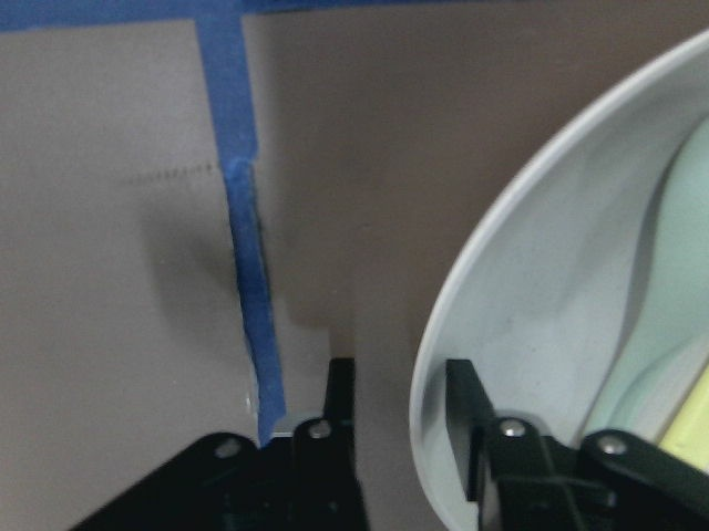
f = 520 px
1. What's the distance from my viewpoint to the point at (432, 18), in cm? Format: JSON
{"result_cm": 11.8}
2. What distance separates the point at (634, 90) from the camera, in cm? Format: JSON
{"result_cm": 12.9}
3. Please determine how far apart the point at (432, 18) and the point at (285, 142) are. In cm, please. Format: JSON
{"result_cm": 4.4}
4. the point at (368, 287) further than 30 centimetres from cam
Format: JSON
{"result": false}
